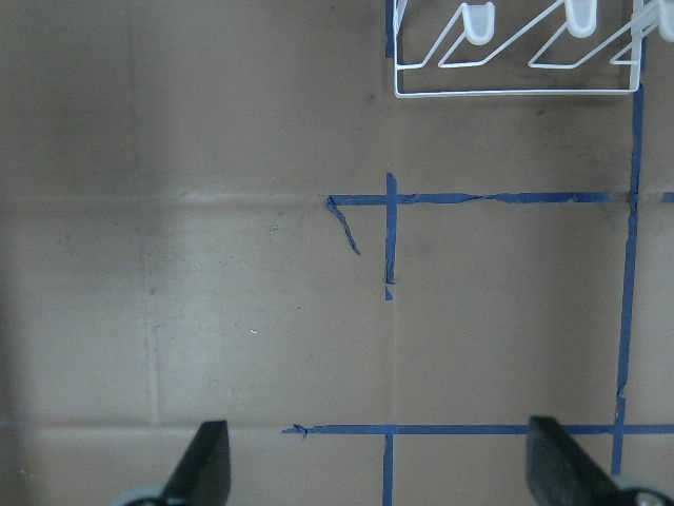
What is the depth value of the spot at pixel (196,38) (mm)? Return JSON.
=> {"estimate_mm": 471}
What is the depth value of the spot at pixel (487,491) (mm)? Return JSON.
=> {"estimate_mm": 518}
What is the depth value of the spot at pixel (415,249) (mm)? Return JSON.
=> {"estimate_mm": 490}
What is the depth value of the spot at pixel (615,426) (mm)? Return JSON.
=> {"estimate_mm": 506}
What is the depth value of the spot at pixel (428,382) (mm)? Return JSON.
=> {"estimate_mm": 505}
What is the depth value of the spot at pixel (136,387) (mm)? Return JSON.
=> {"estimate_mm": 515}
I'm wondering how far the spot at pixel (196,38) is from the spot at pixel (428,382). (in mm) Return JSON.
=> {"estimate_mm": 411}
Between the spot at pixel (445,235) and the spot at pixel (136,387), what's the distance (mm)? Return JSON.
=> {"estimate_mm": 358}
